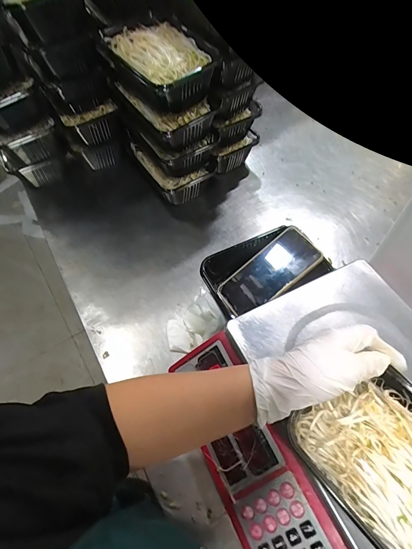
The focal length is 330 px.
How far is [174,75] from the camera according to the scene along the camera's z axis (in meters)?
0.454

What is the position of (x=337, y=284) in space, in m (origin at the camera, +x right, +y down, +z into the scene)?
(0.173, 0.013, 0.438)

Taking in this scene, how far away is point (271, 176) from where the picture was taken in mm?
704

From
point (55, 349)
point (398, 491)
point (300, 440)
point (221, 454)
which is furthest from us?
point (55, 349)

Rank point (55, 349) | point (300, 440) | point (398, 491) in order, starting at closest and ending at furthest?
point (398, 491) < point (300, 440) < point (55, 349)

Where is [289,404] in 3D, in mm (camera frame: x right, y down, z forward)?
(68, 106, 272)

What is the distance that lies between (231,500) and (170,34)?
2.024ft

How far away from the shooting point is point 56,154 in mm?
637

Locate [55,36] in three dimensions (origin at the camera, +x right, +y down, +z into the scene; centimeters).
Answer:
(-21.9, -34.6, 48.5)

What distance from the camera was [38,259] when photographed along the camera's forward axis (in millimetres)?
1435

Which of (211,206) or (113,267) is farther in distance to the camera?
(211,206)

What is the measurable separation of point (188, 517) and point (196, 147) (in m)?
0.534

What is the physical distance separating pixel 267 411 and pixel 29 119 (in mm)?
606

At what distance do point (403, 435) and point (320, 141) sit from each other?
66.3 cm

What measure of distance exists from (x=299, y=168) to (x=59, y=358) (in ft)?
3.821

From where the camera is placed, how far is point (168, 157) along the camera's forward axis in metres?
0.550

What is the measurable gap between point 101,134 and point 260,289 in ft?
1.417

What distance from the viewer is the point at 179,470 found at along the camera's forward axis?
0.418m

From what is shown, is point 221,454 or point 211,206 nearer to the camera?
point 221,454

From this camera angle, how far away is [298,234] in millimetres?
524

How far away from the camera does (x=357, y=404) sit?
0.296 m

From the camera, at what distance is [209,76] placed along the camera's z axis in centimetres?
48.4

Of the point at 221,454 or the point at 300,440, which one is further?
the point at 221,454
